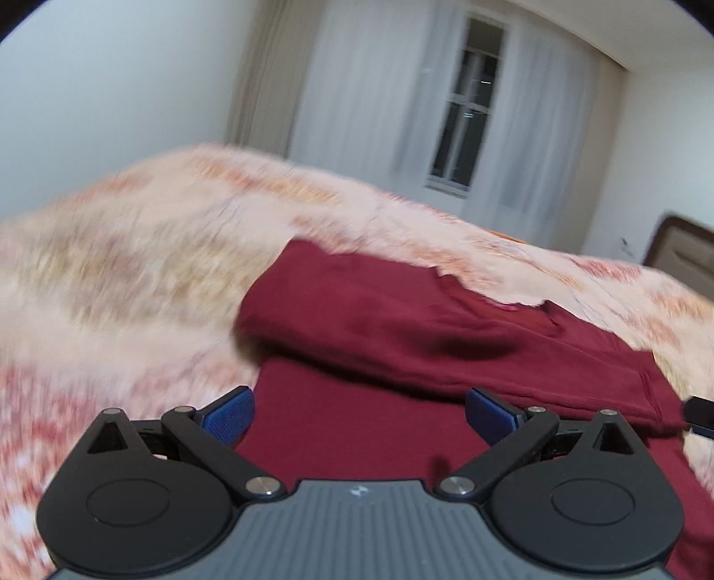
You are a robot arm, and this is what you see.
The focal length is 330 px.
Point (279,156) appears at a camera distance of 2.4 m.
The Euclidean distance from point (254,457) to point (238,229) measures 0.3 m.
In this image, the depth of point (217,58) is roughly 1.6 m.
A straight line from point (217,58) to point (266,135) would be 0.8 m long.
